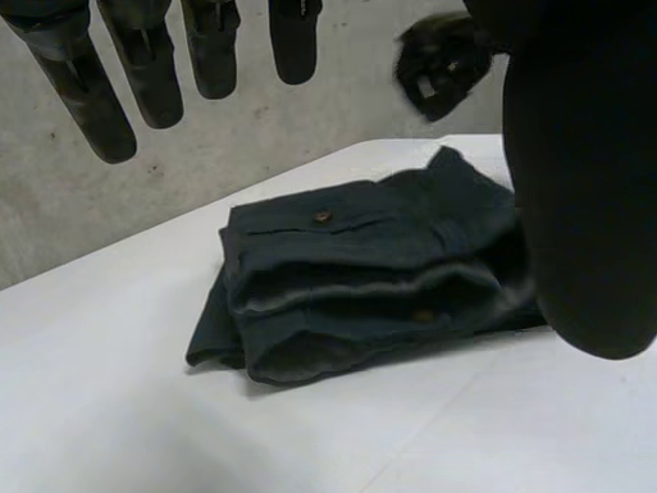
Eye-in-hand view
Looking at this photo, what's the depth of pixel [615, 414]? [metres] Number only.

0.238

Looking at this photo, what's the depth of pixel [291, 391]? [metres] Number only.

0.297

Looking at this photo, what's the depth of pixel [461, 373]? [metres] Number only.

0.286

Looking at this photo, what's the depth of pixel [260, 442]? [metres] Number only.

0.261

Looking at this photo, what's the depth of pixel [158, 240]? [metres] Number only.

0.642

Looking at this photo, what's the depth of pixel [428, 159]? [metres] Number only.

0.746

